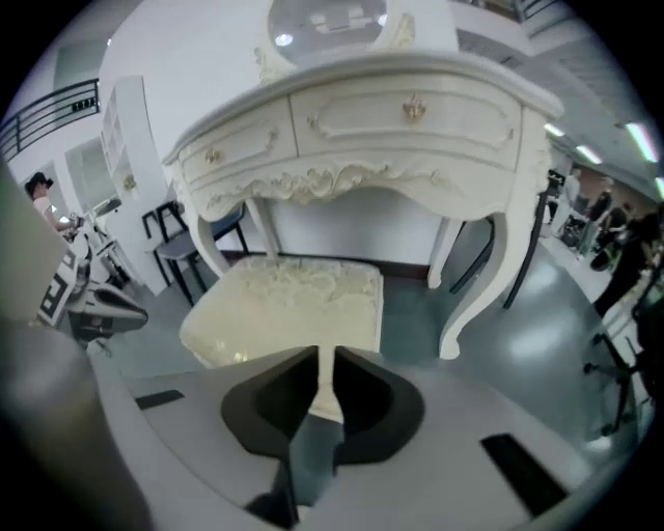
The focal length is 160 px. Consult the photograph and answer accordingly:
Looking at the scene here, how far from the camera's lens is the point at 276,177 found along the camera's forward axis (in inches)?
11.50

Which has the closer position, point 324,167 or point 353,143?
point 353,143

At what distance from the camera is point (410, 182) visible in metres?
0.221

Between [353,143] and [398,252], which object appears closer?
[353,143]

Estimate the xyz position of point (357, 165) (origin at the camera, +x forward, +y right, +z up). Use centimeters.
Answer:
(23.8, 4.8, 17.9)

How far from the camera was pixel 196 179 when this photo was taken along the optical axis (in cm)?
32.0

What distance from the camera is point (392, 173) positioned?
224 millimetres

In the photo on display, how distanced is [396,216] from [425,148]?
1.693ft

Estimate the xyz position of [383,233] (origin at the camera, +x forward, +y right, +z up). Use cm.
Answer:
(73.8, 26.4, 17.6)

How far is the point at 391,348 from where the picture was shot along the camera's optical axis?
578 millimetres

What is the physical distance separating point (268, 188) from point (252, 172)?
0.053 metres

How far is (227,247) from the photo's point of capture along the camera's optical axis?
1189 millimetres

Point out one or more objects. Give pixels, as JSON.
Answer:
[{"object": "stool", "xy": [285, 307]}]

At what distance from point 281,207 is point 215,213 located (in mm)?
459

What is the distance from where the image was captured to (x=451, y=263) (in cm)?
84.8

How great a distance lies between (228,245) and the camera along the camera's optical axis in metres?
1.165

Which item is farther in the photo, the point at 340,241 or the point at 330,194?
the point at 340,241

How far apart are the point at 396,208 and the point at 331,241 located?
1.222 ft
